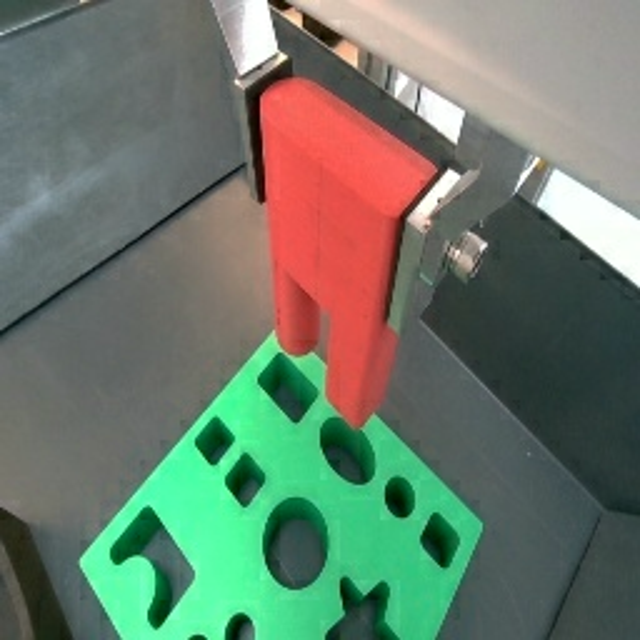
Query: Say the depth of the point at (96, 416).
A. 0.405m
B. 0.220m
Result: A.
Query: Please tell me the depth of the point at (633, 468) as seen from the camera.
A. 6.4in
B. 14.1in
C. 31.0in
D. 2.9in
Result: B.
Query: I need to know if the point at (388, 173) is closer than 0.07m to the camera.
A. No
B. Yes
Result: A.
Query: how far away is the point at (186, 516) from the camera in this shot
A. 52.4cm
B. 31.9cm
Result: B.
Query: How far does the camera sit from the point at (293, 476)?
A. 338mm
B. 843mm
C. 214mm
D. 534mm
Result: A.
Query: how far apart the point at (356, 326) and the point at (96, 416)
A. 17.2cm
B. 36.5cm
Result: B.
